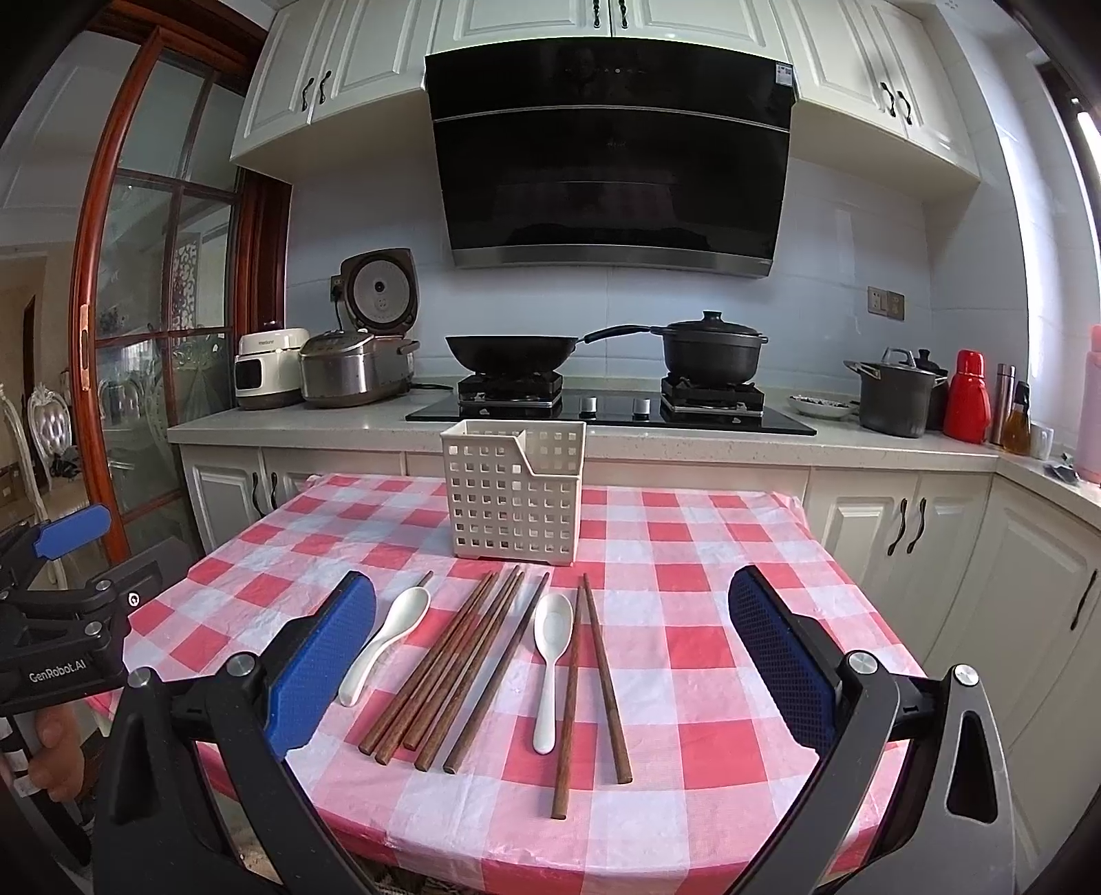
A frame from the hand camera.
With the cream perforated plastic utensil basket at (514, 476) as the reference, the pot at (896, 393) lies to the right in the picture.
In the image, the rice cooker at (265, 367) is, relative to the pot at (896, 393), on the left.
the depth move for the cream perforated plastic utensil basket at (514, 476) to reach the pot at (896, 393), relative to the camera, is farther
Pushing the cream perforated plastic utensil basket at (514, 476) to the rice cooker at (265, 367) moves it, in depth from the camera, farther
